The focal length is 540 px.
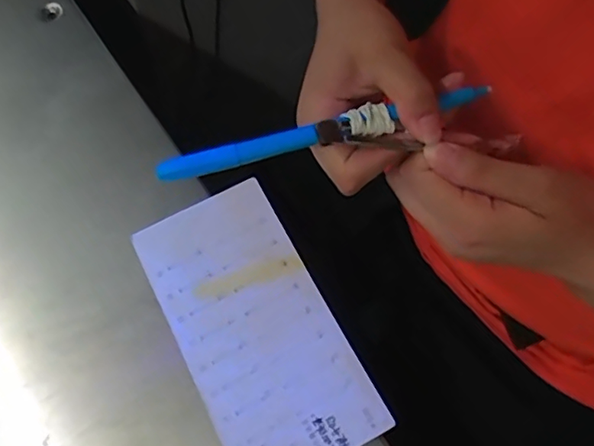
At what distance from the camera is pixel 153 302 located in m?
0.37

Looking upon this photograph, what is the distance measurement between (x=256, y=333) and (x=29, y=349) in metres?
0.15

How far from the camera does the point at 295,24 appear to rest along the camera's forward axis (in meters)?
0.72

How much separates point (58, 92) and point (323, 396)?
309 mm

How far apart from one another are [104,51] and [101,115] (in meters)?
0.06

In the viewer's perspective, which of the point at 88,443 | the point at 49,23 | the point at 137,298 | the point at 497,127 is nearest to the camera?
the point at 497,127

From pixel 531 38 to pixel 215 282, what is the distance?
0.789 feet

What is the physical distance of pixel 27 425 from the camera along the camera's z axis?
0.34 metres

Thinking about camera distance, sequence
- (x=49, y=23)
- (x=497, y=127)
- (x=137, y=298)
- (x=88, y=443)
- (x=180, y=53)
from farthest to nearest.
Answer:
1. (x=180, y=53)
2. (x=49, y=23)
3. (x=137, y=298)
4. (x=88, y=443)
5. (x=497, y=127)

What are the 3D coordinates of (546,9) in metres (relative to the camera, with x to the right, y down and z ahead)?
(0.121, -0.103, 0.261)

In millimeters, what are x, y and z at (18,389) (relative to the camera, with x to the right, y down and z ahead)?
(-179, 107, 346)

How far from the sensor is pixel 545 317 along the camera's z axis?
1.285ft

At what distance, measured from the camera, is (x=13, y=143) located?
0.41m

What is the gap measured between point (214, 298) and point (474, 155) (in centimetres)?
19.7

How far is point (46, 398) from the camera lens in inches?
13.53

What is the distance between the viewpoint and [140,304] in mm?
367

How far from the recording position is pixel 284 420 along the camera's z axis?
1.090 feet

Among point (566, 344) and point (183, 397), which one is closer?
point (183, 397)

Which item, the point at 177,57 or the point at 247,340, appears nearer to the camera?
the point at 247,340

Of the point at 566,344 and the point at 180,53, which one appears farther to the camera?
the point at 180,53

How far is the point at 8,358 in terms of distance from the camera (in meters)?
0.35

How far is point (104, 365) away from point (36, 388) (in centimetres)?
4.5

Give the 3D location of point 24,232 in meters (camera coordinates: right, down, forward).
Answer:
(-0.193, 0.007, 0.382)
